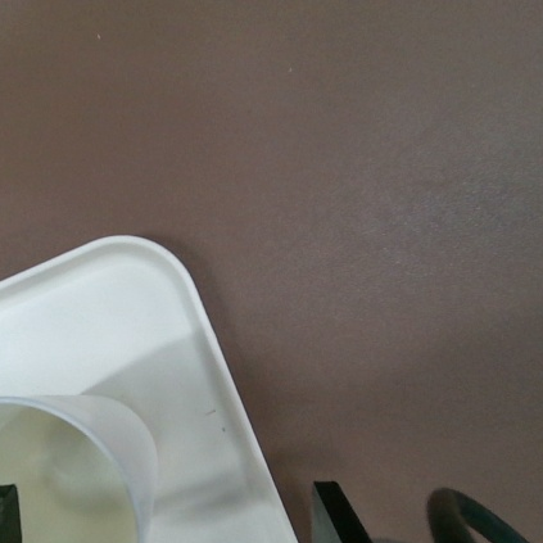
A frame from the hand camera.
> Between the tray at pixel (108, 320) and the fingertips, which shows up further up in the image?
The tray at pixel (108, 320).
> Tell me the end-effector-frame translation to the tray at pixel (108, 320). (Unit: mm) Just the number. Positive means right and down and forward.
(-28, -49, 61)
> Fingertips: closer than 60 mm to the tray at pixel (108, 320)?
No.
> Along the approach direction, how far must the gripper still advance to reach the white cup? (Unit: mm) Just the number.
51
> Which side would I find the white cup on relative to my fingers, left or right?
left
